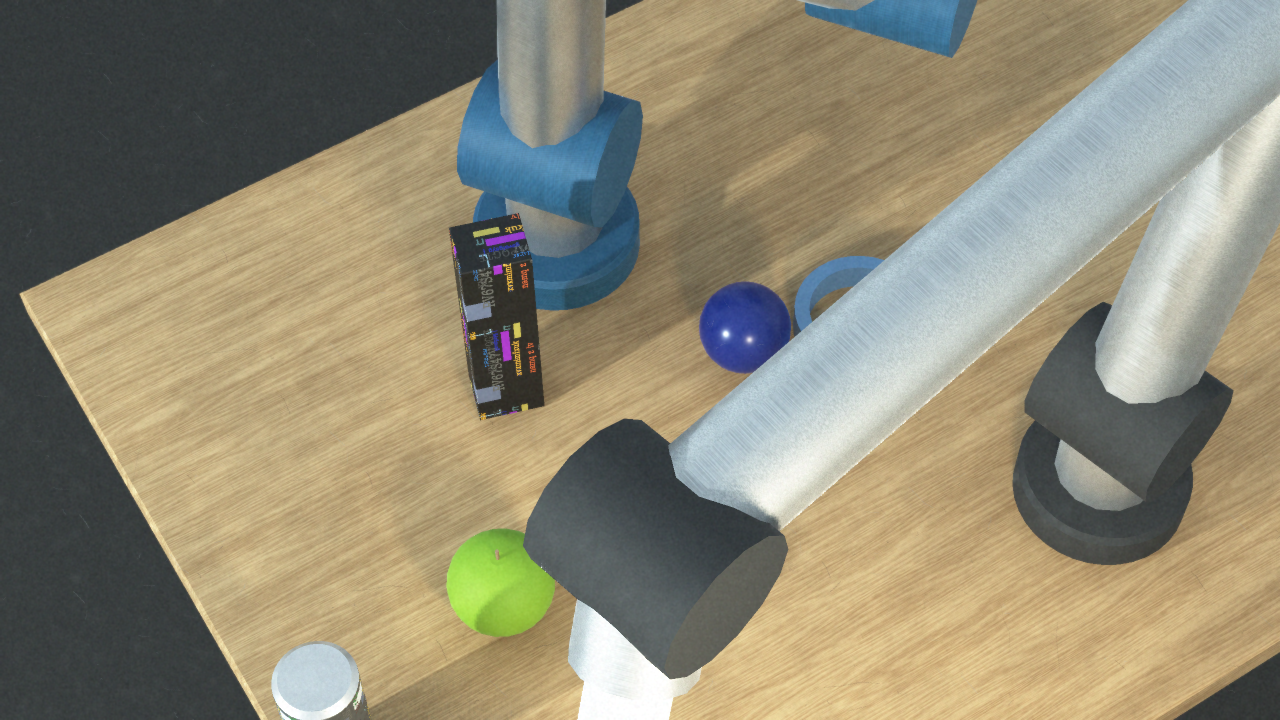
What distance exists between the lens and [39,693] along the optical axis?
96.04 inches

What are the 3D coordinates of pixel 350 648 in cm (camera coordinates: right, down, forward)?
(-19.6, 19.5, 147.5)

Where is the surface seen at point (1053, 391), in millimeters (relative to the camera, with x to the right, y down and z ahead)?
(269, 21, 1418)

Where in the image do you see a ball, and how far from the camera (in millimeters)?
(744, 326), 1545 millimeters

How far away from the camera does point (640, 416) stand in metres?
1.58

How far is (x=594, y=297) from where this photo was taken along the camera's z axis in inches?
63.85

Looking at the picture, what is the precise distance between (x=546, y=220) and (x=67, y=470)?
1.22 m

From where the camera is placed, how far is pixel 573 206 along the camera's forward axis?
5.003 ft

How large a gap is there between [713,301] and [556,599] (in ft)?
0.80

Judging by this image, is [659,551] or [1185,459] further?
[1185,459]

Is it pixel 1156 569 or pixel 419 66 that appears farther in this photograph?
pixel 419 66

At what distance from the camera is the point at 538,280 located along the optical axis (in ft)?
5.25

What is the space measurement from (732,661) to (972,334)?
0.43m

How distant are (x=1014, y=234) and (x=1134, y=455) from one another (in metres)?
0.33

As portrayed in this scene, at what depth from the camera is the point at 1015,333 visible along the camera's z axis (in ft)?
5.29

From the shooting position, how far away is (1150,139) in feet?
3.70

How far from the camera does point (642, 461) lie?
1.09 meters
